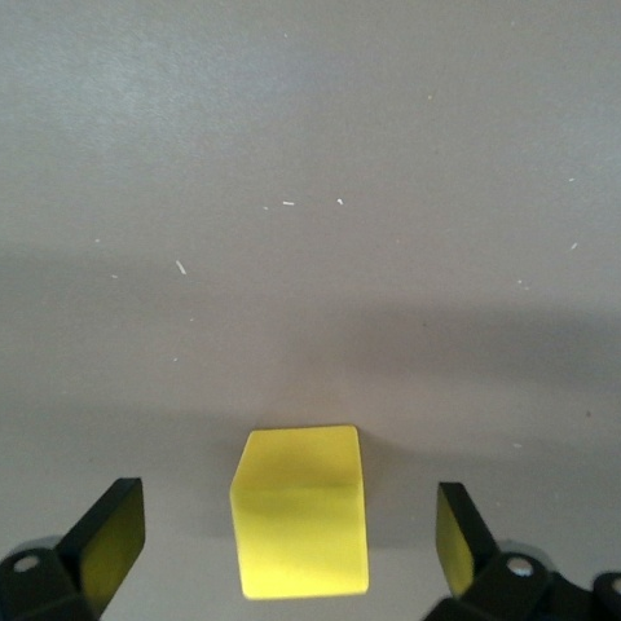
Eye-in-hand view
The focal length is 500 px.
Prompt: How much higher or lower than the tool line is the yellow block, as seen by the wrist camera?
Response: 1.0 cm down

